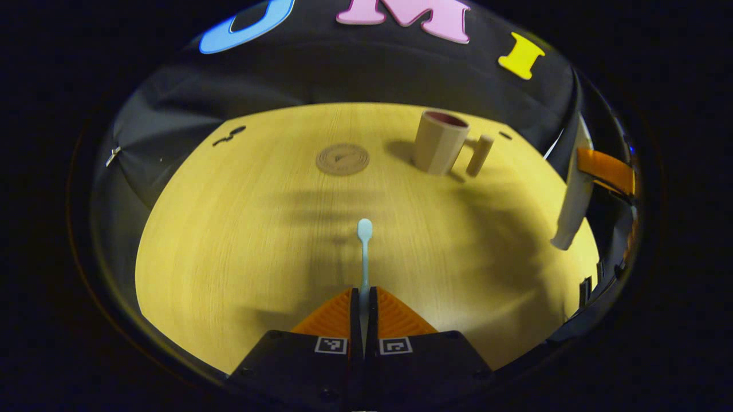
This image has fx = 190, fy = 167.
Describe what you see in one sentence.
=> A gripper holds a small pale blue spoon over a wooden table with a mug and a round coaster on it, in front of a dark backdrop with colourful letters.
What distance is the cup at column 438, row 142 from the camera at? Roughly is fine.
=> It's roughly 0.24 metres from the lens.
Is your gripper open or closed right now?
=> Closed on a spoon
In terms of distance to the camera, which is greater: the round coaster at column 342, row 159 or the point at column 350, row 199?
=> The round coaster at column 342, row 159, I'd say.
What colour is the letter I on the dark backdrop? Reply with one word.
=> Yellow
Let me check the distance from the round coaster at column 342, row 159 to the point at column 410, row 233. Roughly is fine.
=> The distance is about 0.19 metres.
